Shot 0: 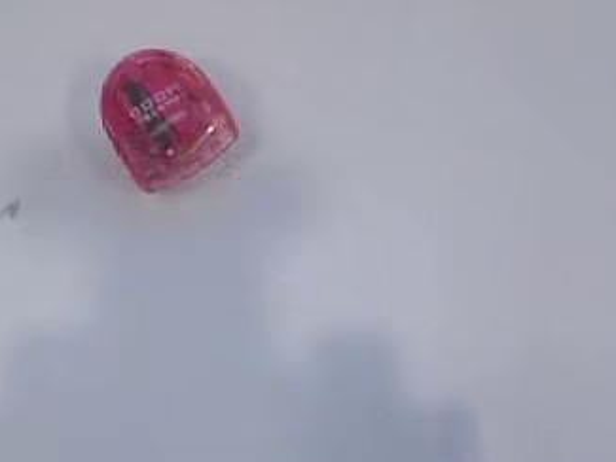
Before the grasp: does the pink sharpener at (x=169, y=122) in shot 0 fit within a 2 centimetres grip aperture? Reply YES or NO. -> NO
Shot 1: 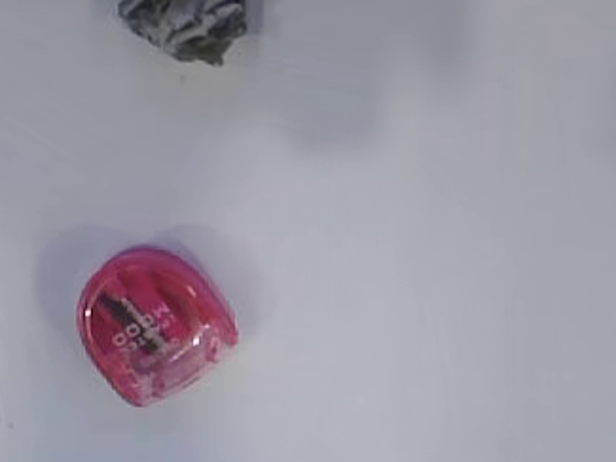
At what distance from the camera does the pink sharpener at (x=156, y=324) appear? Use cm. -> 24.9
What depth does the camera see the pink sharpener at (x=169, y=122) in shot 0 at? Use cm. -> 28.7
